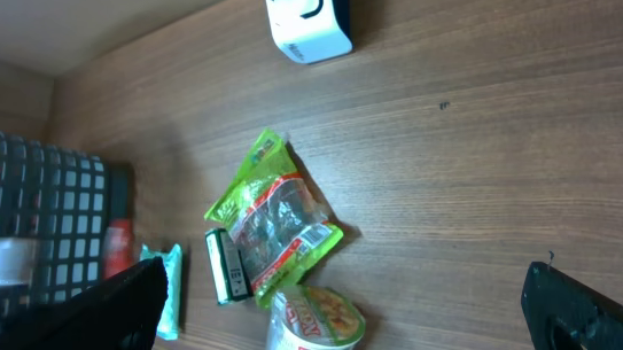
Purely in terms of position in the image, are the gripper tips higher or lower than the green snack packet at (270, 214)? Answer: Lower
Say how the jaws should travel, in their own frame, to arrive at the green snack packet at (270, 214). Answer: Left: 8.9 cm; down: 18.7 cm; forward: 29.1 cm
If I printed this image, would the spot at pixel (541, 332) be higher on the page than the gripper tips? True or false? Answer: False
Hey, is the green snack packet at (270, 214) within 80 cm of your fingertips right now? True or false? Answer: True
